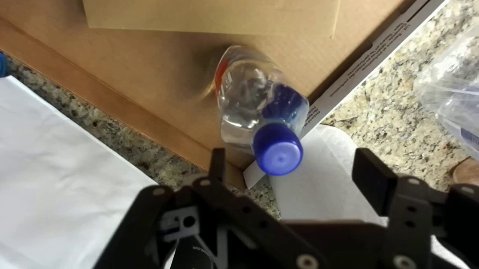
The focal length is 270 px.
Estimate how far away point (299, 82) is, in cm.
33.8
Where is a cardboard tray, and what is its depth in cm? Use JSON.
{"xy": [132, 70], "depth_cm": 30.6}
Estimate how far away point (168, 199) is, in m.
0.107
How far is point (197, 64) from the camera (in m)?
0.311
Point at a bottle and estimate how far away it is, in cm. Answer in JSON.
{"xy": [263, 107], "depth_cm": 19.3}
